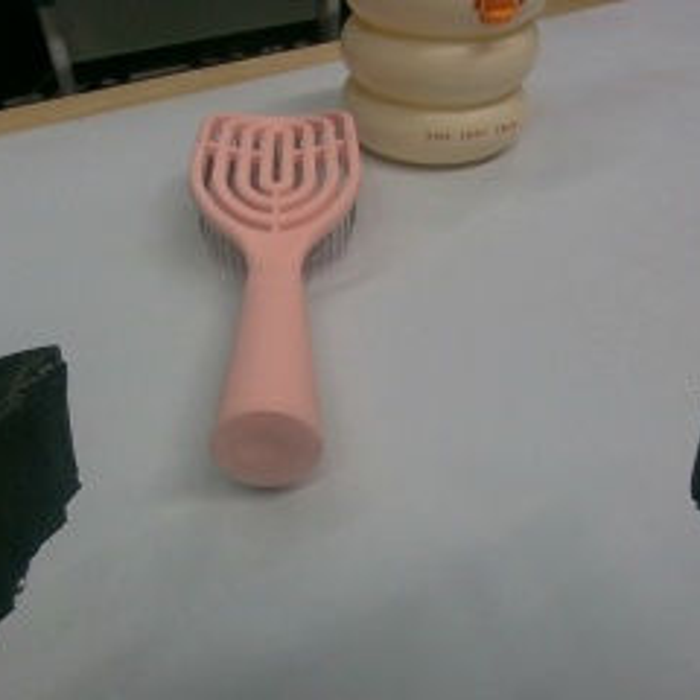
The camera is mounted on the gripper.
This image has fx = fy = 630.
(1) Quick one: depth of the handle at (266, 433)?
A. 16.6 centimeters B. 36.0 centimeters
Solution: A. 16.6 centimeters
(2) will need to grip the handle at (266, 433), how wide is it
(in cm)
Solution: 2.4 centimeters
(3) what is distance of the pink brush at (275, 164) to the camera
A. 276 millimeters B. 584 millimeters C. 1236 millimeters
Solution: A. 276 millimeters
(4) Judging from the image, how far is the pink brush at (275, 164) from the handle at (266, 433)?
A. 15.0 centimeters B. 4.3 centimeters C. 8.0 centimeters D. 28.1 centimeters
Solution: A. 15.0 centimeters
